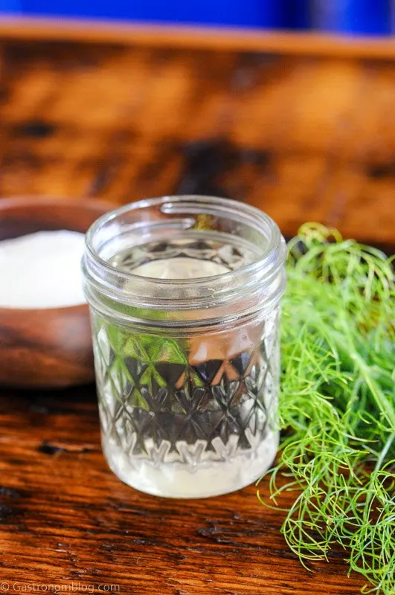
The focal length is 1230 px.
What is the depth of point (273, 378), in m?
0.443
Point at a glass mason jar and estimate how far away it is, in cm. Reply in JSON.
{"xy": [185, 341], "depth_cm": 41.5}
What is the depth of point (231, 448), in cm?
43.5
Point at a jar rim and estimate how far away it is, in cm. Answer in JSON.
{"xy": [184, 285], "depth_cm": 40.3}
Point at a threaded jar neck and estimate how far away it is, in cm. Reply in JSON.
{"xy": [184, 243], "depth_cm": 46.9}
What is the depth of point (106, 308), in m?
0.421
